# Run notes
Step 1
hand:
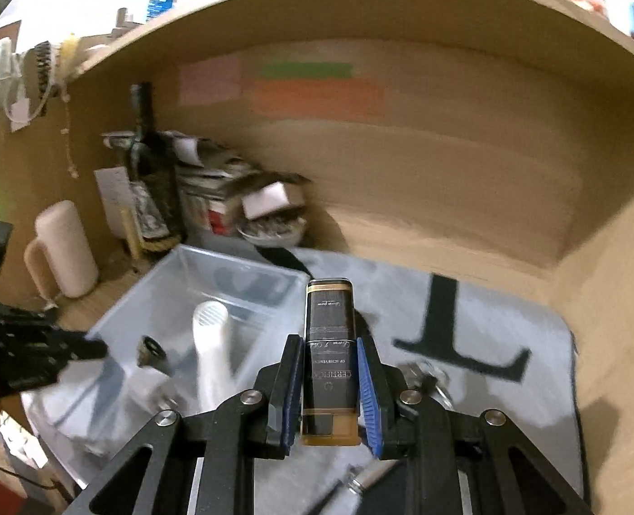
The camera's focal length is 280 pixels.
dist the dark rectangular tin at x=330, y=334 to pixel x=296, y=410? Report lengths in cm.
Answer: 4.1
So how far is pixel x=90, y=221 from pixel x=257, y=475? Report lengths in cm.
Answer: 49.9
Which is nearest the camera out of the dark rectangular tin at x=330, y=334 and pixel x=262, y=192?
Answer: dark rectangular tin at x=330, y=334
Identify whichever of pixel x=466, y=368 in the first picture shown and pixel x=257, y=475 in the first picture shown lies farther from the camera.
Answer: pixel x=466, y=368 in the first picture shown
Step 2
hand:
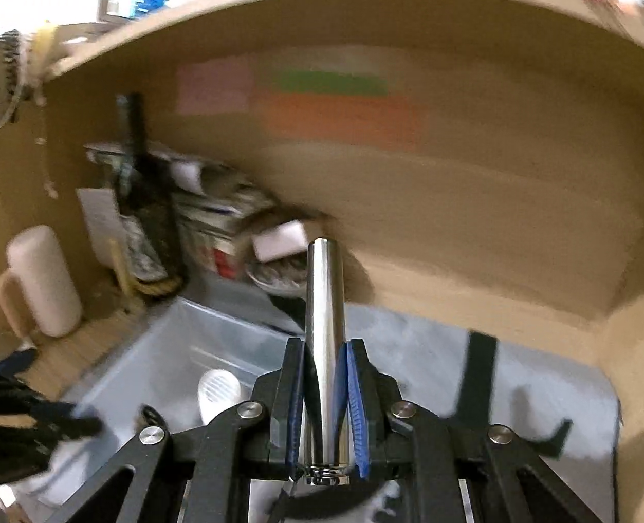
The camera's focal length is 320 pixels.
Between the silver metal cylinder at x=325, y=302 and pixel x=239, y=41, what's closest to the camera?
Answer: silver metal cylinder at x=325, y=302
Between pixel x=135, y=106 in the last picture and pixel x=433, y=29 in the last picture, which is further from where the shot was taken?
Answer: pixel x=135, y=106 in the last picture
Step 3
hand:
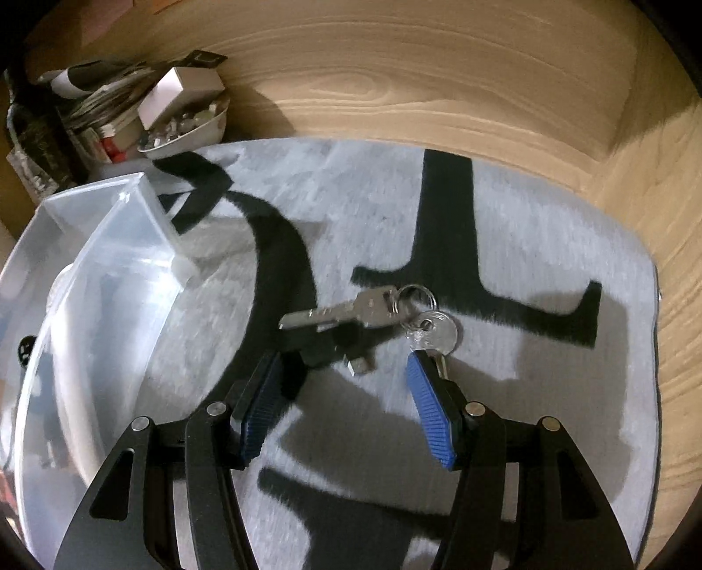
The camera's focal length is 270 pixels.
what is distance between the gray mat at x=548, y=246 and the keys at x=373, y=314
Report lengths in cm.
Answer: 13.9
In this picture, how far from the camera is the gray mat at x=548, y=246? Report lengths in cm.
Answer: 15.0
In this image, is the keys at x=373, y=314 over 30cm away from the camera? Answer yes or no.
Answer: No
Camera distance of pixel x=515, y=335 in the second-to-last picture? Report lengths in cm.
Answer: 39.4
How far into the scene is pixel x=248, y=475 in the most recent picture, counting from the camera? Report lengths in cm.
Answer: 9.4
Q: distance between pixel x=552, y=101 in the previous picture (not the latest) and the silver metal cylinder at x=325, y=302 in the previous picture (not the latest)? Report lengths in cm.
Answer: 34.2
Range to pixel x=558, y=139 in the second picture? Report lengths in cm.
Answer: 26.5
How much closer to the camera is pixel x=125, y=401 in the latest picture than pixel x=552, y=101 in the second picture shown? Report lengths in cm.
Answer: 14.2
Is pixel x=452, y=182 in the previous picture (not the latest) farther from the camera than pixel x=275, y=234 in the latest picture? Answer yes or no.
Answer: Yes
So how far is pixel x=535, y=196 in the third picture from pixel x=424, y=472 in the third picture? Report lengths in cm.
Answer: 20.5
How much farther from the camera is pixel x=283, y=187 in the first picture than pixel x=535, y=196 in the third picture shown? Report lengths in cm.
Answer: 23.1
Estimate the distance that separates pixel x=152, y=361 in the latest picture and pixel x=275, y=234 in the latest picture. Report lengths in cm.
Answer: 10.9
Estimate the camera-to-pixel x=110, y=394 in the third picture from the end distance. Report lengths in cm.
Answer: 20.9
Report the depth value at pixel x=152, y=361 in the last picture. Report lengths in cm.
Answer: 12.2
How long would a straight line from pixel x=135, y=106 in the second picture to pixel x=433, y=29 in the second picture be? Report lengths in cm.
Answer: 30.0
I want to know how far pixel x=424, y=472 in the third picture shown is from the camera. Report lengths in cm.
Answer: 9.4
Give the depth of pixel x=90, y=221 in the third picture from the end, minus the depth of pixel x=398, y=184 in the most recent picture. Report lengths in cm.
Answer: 20.8
